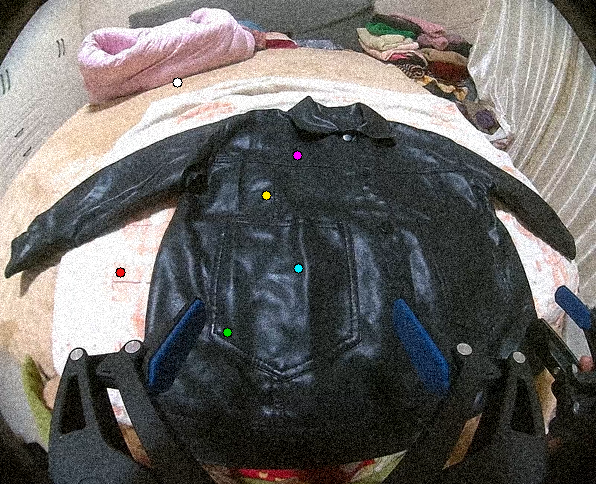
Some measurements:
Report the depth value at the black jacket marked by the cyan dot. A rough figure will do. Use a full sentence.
The depth of the black jacket marked by the cyan dot is 195 mm.
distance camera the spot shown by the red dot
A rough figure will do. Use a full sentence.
The spot shown by the red dot sits 191 mm from the camera.
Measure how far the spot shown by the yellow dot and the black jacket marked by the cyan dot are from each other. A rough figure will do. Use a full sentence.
Going straight from the spot shown by the yellow dot to the black jacket marked by the cyan dot covers 104 mm.
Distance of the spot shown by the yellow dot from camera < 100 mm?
no
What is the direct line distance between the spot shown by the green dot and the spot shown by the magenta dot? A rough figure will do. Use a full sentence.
A straight line from the spot shown by the green dot to the spot shown by the magenta dot would be 252 mm long.
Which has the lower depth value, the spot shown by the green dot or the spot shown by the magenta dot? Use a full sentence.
Comparing the spot shown by the green dot with the spot shown by the magenta dot, the nearer to the camera is the spot shown by the green dot.
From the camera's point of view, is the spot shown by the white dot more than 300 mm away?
yes
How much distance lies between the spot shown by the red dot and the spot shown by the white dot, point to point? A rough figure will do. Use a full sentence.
distance from the spot shown by the red dot to the spot shown by the white dot is roughly 838 mm
